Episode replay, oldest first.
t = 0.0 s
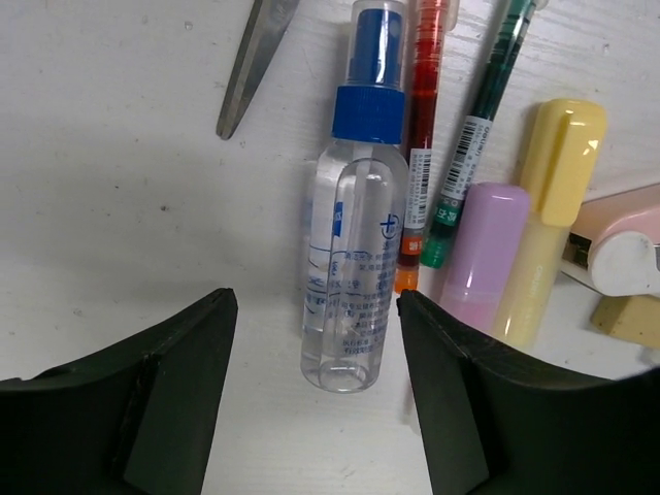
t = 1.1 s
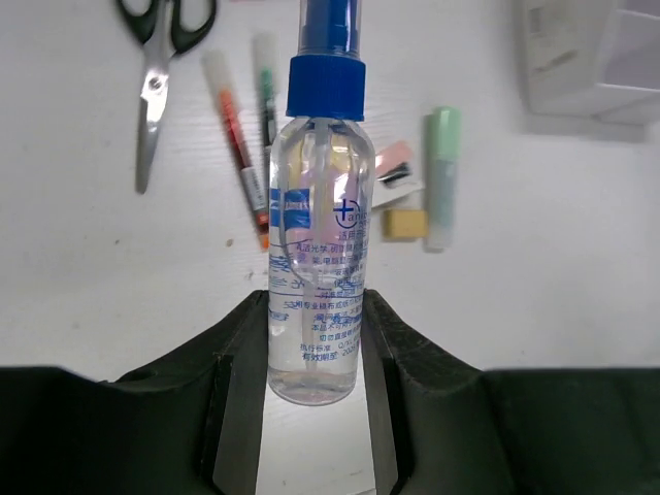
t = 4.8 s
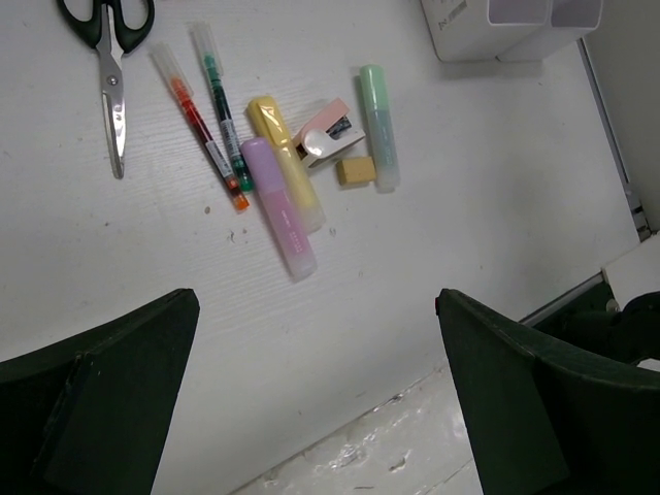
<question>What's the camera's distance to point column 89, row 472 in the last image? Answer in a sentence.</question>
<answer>The camera sees point column 89, row 472 in the last image at a depth of 8.5 centimetres.</answer>
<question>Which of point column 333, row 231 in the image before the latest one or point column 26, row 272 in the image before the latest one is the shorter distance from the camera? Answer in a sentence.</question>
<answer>Comparing how far point column 333, row 231 in the image before the latest one and point column 26, row 272 in the image before the latest one are from the camera, the nearer is point column 333, row 231 in the image before the latest one.</answer>
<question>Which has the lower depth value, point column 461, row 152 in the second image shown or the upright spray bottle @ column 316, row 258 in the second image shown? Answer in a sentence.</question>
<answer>Measured from the camera, the closer of point column 461, row 152 in the second image shown and the upright spray bottle @ column 316, row 258 in the second image shown is the upright spray bottle @ column 316, row 258 in the second image shown.</answer>
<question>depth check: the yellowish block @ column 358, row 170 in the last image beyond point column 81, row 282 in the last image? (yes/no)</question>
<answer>Yes</answer>
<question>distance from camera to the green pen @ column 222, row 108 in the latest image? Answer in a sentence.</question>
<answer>From where the picture was taken, the green pen @ column 222, row 108 in the latest image is about 32.0 centimetres away.</answer>
